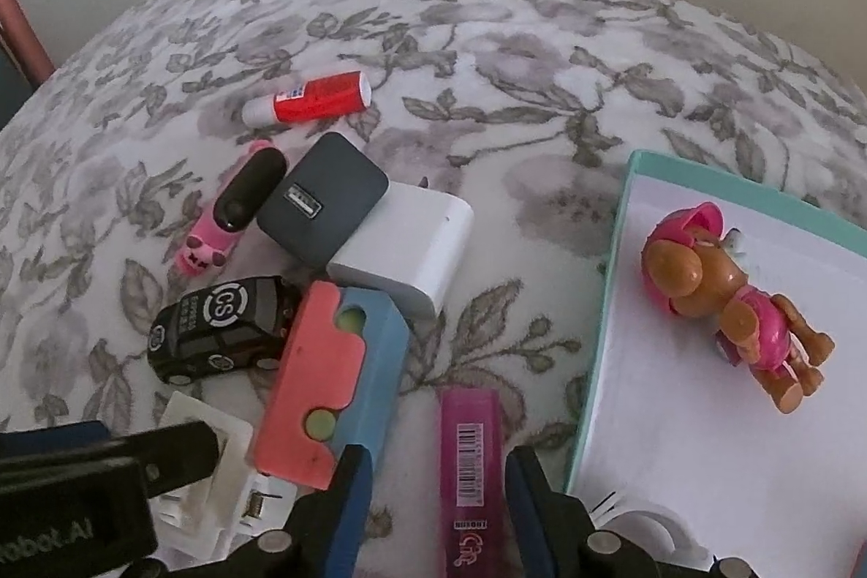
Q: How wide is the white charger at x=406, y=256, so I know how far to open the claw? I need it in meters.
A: 0.037 m
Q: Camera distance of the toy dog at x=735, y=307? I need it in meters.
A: 0.106 m
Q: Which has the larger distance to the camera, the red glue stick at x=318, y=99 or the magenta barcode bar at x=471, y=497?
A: The red glue stick
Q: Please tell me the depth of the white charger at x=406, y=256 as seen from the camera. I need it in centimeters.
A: 14.8 cm
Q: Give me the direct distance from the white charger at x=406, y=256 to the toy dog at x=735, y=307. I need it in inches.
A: 4.1 in
